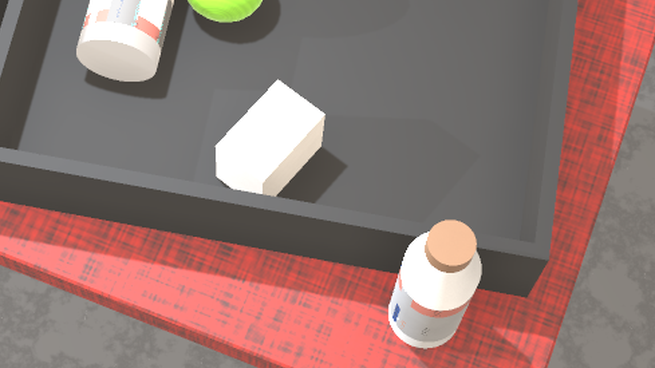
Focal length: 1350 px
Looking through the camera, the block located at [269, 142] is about 93.8 centimeters away.
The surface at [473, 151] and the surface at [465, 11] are 12.0 centimeters apart.
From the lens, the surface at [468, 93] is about 102.5 centimeters away.
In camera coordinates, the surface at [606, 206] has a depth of 185.8 centimeters.
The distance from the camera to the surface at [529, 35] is 104.8 centimeters.
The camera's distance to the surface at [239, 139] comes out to 93.8 centimeters.
